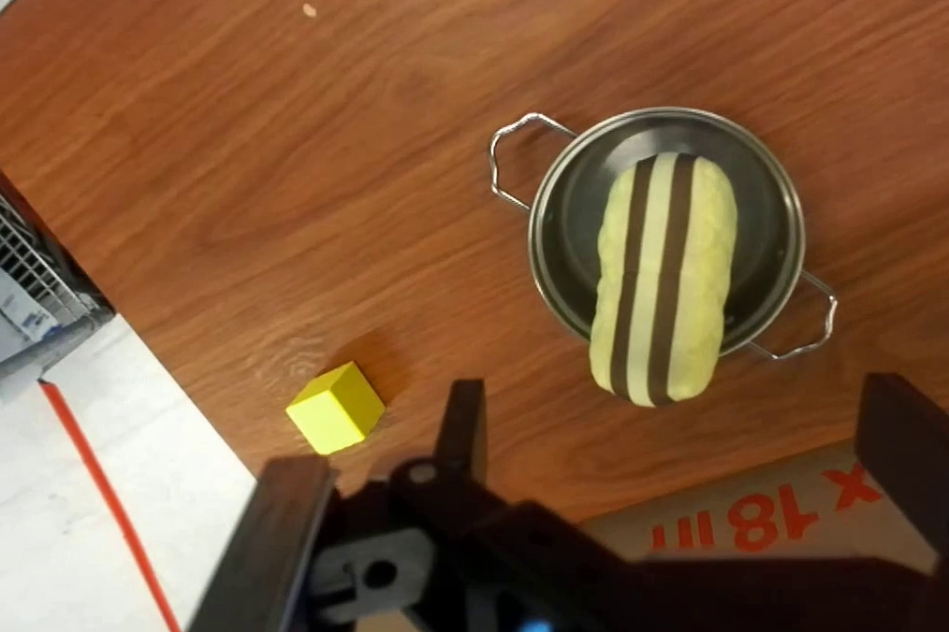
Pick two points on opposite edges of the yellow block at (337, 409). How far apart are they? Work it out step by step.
Physical size ≈ 3.9 cm
Edge pixels: (303, 434), (371, 386)
Size in the image = sqrt((371 - 303)^2 + (434 - 386)^2) = 83 px
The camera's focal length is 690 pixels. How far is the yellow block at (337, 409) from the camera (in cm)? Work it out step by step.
Depth = focal length * physical size / size in the image = 690 * 3.9 / 83 = 32.4 cm
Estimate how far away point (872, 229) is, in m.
0.266
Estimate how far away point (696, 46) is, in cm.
25.1
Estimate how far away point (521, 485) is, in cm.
35.8
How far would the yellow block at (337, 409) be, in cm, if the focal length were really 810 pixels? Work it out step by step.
Depth = focal length * physical size / size in the image = 810 * 3.9 / 83 = 38.1 cm
